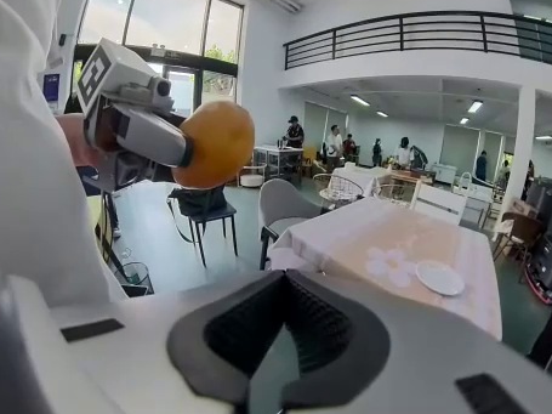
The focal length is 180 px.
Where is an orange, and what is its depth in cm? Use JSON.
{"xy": [215, 143], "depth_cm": 13.4}
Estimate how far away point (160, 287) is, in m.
1.127
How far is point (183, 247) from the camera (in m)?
1.637
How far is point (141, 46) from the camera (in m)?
2.465
